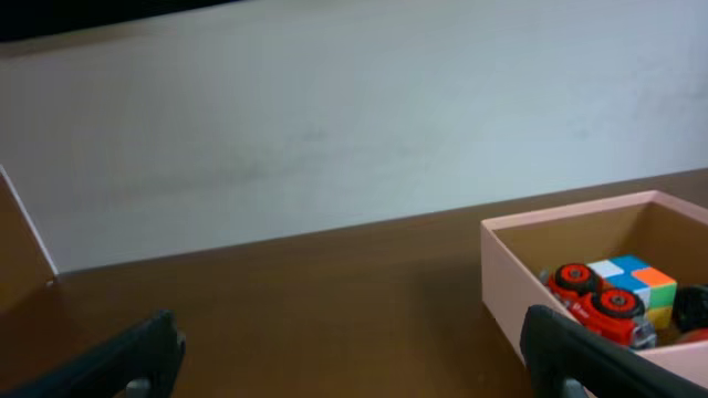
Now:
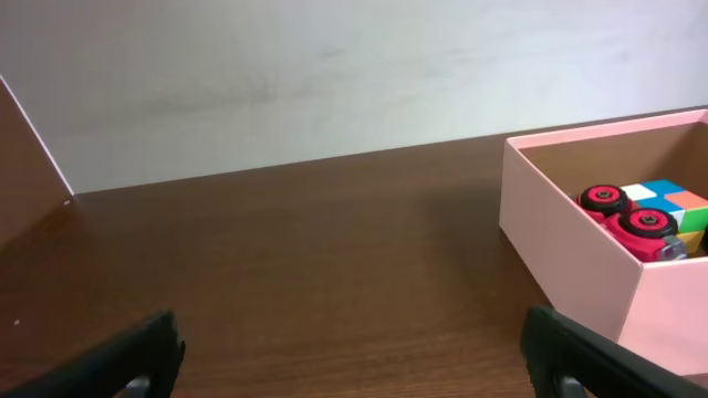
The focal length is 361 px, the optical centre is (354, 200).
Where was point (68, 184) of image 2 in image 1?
[52, 263]
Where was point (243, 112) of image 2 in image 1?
[233, 190]
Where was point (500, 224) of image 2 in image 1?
[483, 300]
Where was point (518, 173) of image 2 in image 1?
[493, 254]
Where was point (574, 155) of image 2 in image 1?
[545, 234]
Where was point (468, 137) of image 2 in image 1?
[449, 209]
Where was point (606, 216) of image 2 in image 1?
[580, 295]
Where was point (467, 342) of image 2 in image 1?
out of view
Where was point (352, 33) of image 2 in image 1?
[336, 119]
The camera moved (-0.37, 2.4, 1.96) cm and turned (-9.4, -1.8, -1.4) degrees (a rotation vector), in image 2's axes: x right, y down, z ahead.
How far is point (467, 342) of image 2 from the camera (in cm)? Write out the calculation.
Match in image 1: out of view, so can't triangulate
Estimated depth: about 28.2 cm
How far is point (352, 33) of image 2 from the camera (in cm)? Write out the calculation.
Match in image 1: (336, 119)
Lens distortion: small
With the camera's turn undone = (336, 119) rotated by (9.4, 1.8, 1.4) degrees = (350, 54)
Shift in y = 54 - 33 = 21 px
Pixels from centre = 54 - 200 = -146 px
Depth = (focal length * move down - pixels from centre * move ahead) / shift = (361 * 2.4 - (-146) * 1.96) / 21 = (866.4 - (-286.16)) / 21 = 1152.56 / 21 = 54.9 cm
